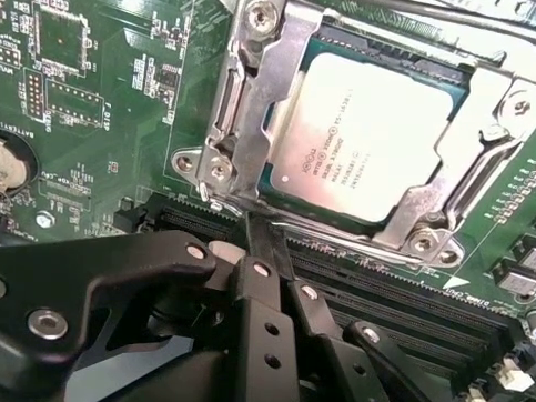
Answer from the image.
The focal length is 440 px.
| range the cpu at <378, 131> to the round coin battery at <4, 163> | 13.1 centimetres. |
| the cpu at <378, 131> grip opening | 4.9 centimetres. |
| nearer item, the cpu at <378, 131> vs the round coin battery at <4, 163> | The cpu. |
